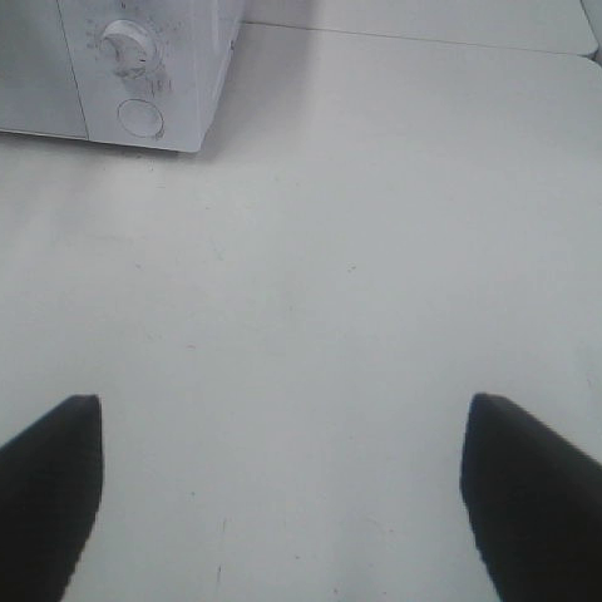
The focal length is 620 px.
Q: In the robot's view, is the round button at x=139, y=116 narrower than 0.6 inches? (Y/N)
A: N
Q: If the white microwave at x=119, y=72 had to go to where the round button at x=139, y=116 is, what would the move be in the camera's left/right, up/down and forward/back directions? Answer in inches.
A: right: 0.1 inches, down: 0.7 inches and forward: 1.9 inches
